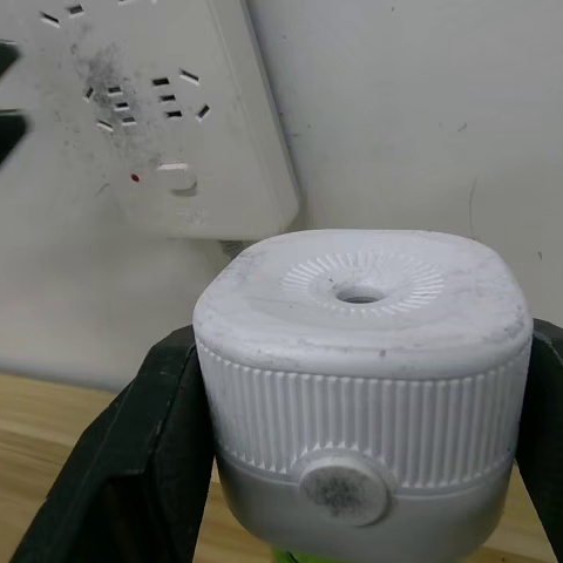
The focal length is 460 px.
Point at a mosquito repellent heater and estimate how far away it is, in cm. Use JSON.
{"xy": [363, 364], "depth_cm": 6.1}
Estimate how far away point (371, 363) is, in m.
0.061
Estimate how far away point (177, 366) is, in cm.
7.4
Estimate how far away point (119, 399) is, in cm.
6.8
